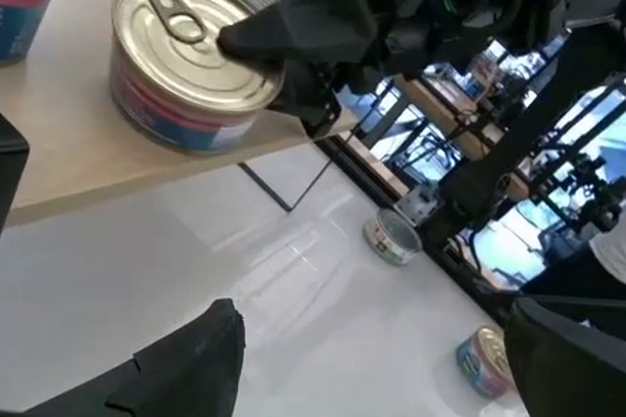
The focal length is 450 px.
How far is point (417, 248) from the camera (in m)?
0.677
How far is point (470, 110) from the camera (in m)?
1.983
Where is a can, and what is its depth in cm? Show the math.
Position in the image: (191, 94)
Edge pixels: (111, 71), (283, 71)
Span in pixels = 283 - 111 = 172 px
Physical span ≈ 8.9 cm
Distance = focal length × physical span / span in pixels = 450 × 8.9 / 172 = 23.3 cm
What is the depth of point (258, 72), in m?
0.245
